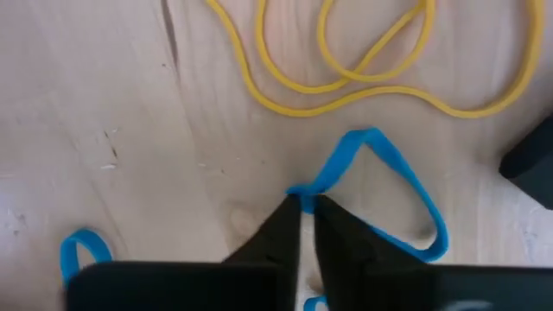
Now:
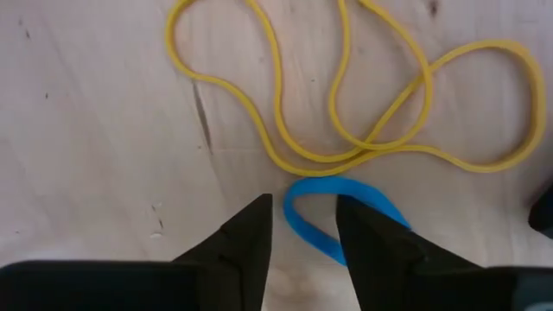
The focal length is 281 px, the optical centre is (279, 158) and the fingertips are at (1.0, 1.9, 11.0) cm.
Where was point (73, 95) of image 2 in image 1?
out of view
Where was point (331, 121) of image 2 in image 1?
[318, 46]
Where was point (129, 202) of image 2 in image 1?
[76, 126]
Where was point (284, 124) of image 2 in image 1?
[265, 45]
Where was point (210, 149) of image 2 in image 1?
[176, 68]
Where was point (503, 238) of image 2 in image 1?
[471, 188]
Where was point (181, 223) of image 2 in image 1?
[138, 154]
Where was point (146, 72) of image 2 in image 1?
out of view
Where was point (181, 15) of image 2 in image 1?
out of view
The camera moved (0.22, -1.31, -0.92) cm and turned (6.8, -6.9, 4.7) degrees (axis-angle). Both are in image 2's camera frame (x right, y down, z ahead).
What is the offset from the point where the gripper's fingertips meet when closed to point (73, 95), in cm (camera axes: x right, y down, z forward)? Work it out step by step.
Match in image 1: out of view, so can't triangulate
Depth ~ 11.6 cm
Right of the camera = (x - centre x) * depth / focal length = (73 - 279) * 11.6 / 281 = -8.5 cm
Down from the camera = (y - centre y) * depth / focal length = (95 - 158) * 11.6 / 281 = -2.6 cm
From the fingertips = (right, down, depth) - fingertips = (-8.5, -2.6, 11.6) - (1.0, 1.9, 11.0) = (-9.5, -4.5, 0.6) cm
Between the fingers? no
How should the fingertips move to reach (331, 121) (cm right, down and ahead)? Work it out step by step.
Match in image 1: (318, 46)
Lens distortion: small
Corrected for the turn = (318, 46) rotated by (-6.8, 6.9, -4.7) degrees = (343, 77)
Parallax in y = 77 - 121 = -44 px
Pixels from centre = 77 - 158 = -81 px
Depth = (focal length * move down - pixels from centre * move ahead) / parallax = (281 * (-1.31) - (-81) * (-0.92)) / (-44) = (-368.11 - 74.52) / (-44) = -442.63 / (-44) = 10.1 cm
Right of the camera = (x - centre x) * depth / focal length = (331 - 279) * 10.1 / 281 = 1.9 cm
Down from the camera = (y - centre y) * depth / focal length = (121 - 158) * 10.1 / 281 = -1.3 cm
From the fingertips = (right, down, depth) - fingertips = (1.9, -1.3, 10.1) - (1.0, 1.9, 11.0) = (0.9, -3.2, -0.9) cm
Between the fingers? no
